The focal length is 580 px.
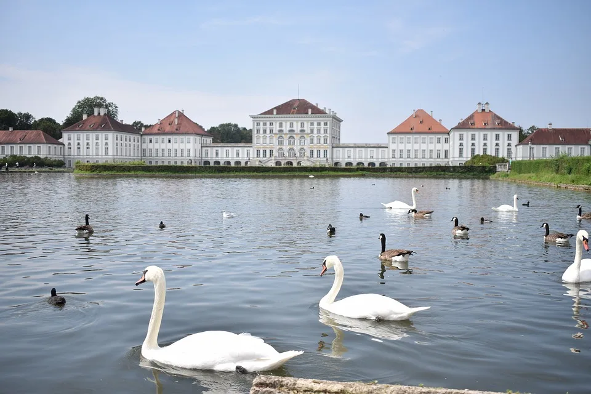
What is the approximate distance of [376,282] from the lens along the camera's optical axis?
10820mm

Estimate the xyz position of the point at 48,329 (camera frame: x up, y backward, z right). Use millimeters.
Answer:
(-1781, -7777, -3319)

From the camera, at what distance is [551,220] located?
22141mm

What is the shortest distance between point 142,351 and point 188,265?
19.5ft

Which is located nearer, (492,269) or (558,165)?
(492,269)

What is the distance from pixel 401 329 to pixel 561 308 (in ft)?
9.34

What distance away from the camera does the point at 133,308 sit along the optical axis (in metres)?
8.83

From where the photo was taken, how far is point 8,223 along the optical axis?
2047cm

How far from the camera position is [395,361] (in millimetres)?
6562

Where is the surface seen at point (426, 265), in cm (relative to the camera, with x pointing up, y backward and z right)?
(-150, -1266, 286)

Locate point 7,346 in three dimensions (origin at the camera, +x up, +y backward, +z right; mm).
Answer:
(-1821, -7035, -3496)

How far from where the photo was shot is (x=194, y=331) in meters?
7.62

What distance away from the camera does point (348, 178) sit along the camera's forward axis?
7781 cm

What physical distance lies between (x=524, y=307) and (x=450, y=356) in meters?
2.74

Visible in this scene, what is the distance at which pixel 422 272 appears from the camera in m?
11.9

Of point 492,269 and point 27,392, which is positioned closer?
point 27,392

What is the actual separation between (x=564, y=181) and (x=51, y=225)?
131ft

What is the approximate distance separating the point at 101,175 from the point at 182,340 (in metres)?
76.2

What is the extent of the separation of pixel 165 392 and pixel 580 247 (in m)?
7.91

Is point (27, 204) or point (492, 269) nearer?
point (492, 269)

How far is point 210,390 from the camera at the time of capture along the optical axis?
5.72 meters

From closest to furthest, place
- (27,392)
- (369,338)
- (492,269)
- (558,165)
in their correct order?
(27,392) → (369,338) → (492,269) → (558,165)

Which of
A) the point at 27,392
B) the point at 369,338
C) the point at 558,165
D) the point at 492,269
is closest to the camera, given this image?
the point at 27,392
